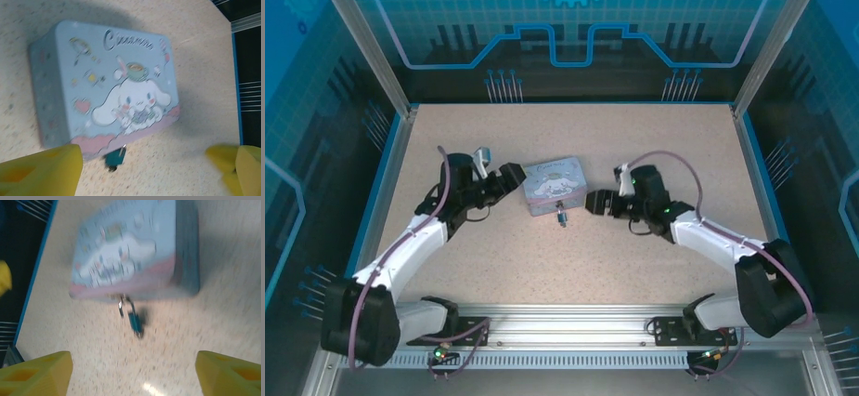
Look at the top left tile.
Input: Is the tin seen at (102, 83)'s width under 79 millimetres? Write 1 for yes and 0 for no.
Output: 0
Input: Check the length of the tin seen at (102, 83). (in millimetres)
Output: approximately 183 millimetres
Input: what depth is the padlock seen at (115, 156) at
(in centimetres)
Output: approximately 26.5 centimetres
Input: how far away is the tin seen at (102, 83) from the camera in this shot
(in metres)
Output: approximately 0.197 metres
